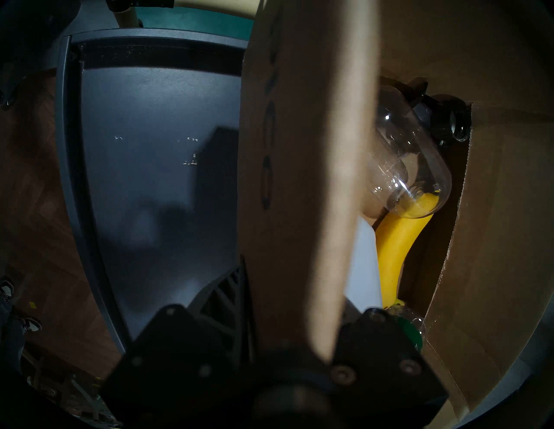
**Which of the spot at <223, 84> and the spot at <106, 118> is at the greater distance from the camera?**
It would be the spot at <223, 84>.

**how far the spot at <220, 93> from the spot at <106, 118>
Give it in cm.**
Straight line: 15.1cm.

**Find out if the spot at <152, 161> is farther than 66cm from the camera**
No.

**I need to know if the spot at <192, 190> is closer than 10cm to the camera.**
No.

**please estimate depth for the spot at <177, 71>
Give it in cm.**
24.6cm.

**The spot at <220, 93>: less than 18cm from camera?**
No.

